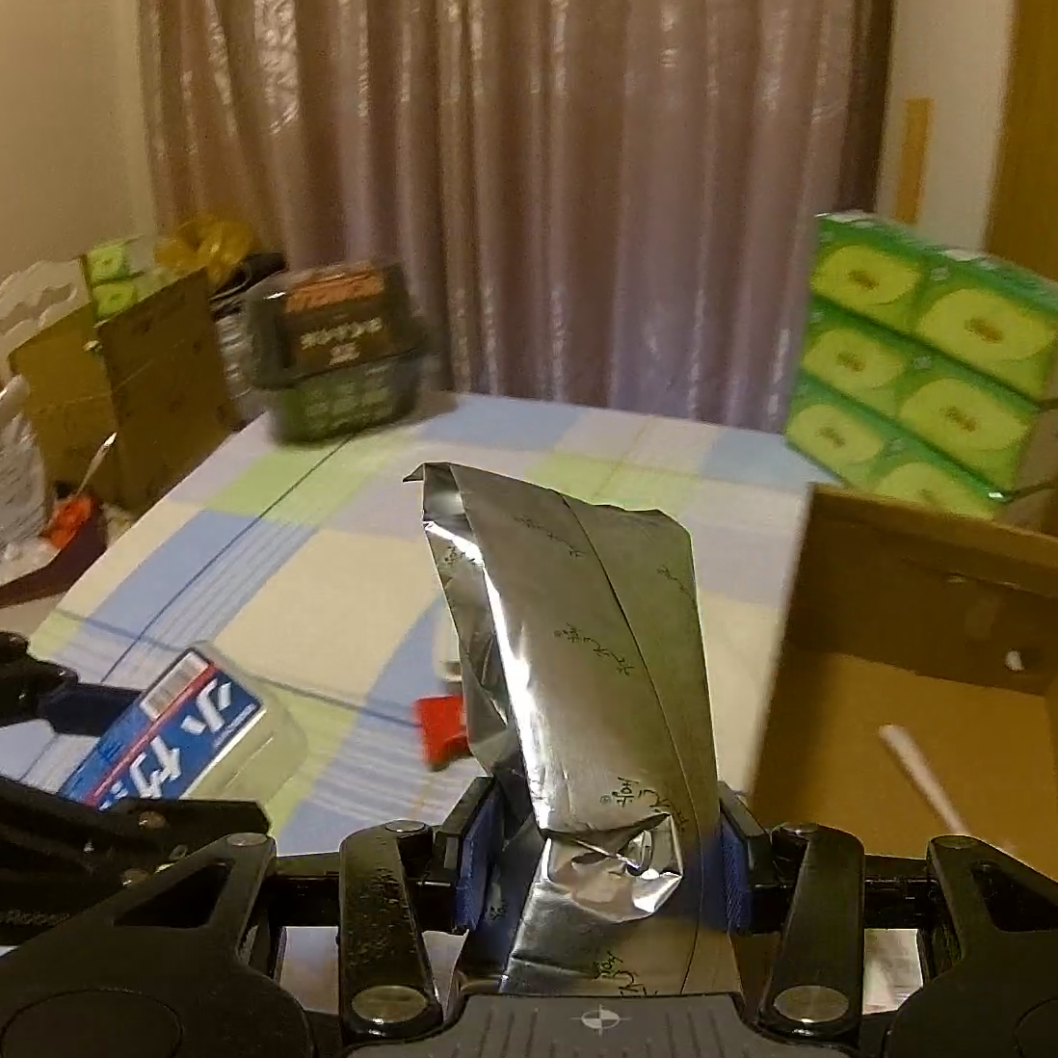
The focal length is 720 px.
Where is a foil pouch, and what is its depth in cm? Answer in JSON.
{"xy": [571, 603], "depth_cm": 12.1}
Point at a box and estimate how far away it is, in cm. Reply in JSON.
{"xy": [844, 437], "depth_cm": 63.6}
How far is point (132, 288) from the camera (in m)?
1.15
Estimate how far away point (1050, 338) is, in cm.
41.4
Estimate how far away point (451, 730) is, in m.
0.42
